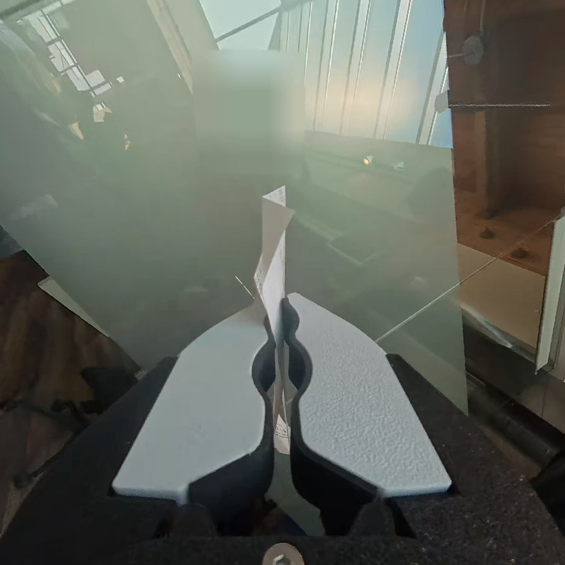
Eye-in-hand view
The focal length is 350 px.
Please tell me the depth of the spot at 126,291 as seen from the camera. Answer in m. Answer in a sentence.
=> From the viewpoint of this photo, the spot at 126,291 is 0.703 m away.
Between the spot at 512,309 and the spot at 126,291, how far is it? Answer in m. Answer in a sentence.
=> The direct distance between the spot at 126,291 and the spot at 512,309 works out to 1.401 m.
Find the depth of the spot at 38,454. Answer in m. Answer in a sentence.
=> From where the picture was taken, the spot at 38,454 is about 1.668 m away.
Which has the lower depth value, the spot at 297,313 or the spot at 80,212? Answer in a sentence.
=> The nearer to the camera, of the spot at 297,313 and the spot at 80,212, is the spot at 297,313.
Measure how much further back the spot at 512,309 is relative to the spot at 331,34. Answer in m. Answer in a sentence.
=> Relative to the camera, the spot at 512,309 is deeper than the spot at 331,34 by 0.679 m.
How far is the spot at 117,292 located from the spot at 331,34? Answer in m. Answer in a sentence.
=> The spot at 117,292 and the spot at 331,34 sit about 0.623 m from each other.
What distance is the spot at 117,292 from the camera at? Answer in m. Answer in a sentence.
=> The spot at 117,292 appears at a camera distance of 0.697 m.
Let me check the distance from the spot at 80,212 to the spot at 38,454. Answer in m. Answer in a sentence.
=> The spot at 80,212 and the spot at 38,454 are 1.681 m apart.
